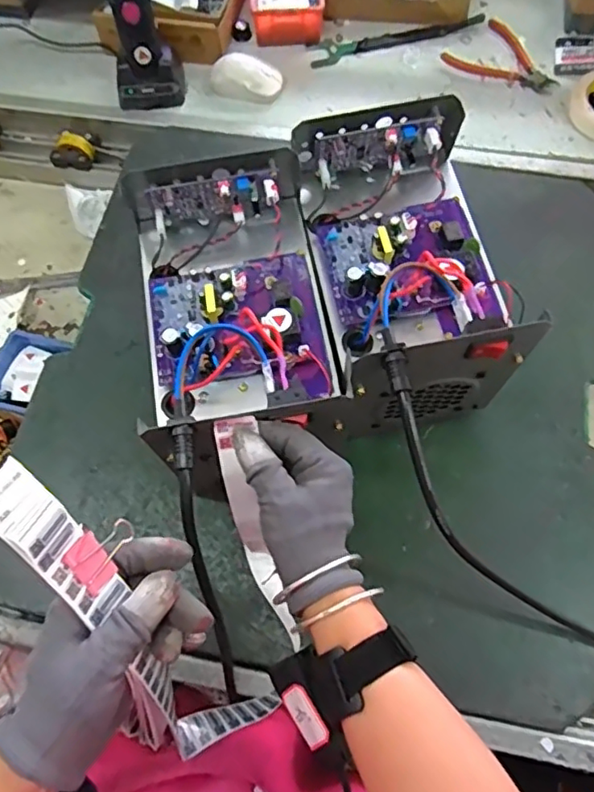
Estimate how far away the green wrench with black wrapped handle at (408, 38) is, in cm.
81.9
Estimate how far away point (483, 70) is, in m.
0.780
